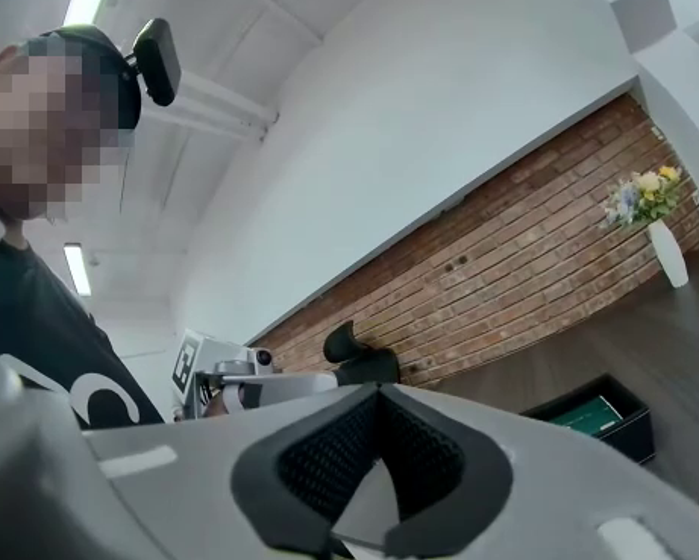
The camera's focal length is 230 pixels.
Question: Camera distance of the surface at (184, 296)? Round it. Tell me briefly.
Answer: About 298 centimetres from the camera.

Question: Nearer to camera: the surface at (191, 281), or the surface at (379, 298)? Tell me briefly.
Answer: The closer one is the surface at (379, 298).

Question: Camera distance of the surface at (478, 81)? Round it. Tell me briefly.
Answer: 65 centimetres or so.

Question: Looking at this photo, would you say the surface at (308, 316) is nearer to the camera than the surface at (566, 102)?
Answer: No.

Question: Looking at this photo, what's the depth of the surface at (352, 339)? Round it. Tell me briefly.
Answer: That's 99 centimetres.

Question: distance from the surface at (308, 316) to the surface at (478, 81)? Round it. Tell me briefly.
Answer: Roughly 154 centimetres.

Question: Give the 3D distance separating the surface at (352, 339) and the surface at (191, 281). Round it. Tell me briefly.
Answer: I'd say 264 centimetres.

